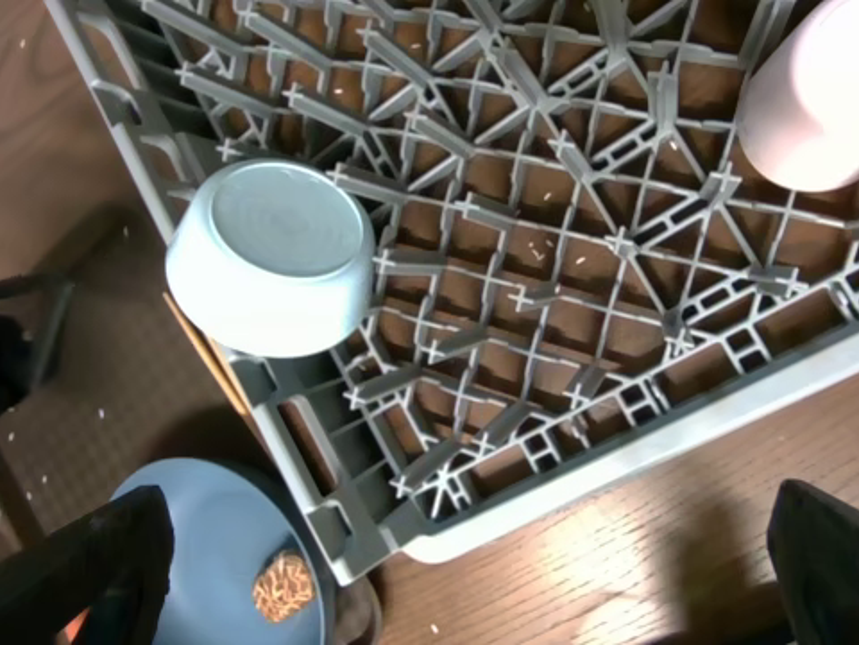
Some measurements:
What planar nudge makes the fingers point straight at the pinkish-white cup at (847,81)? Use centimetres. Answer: Right by 14.1 cm / up by 6.3 cm
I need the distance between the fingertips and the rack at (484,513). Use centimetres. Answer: Roughly 28.0 cm
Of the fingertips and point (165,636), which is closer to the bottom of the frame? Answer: Point (165,636)
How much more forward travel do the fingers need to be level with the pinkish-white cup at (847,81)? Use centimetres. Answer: Roughly 16.5 cm
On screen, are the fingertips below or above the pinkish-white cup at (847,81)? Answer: Below
